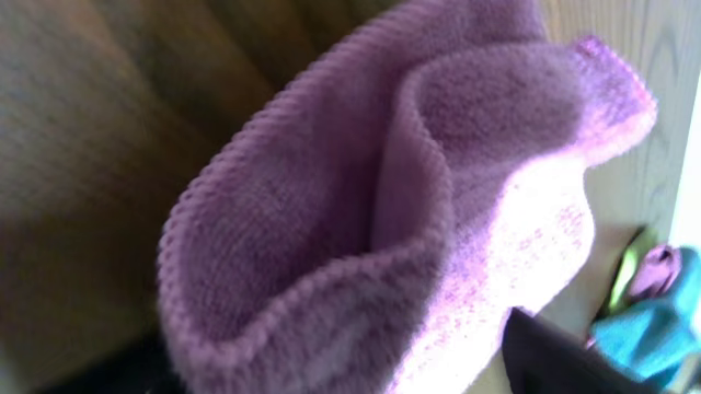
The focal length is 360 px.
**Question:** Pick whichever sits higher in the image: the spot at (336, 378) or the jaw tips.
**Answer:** the jaw tips

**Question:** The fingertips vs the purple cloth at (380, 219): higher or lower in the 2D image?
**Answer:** lower

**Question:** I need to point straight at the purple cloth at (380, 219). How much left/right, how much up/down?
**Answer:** 0.8 cm to the right, 2.9 cm up

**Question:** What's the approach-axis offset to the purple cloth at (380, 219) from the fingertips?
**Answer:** ~0.6 cm

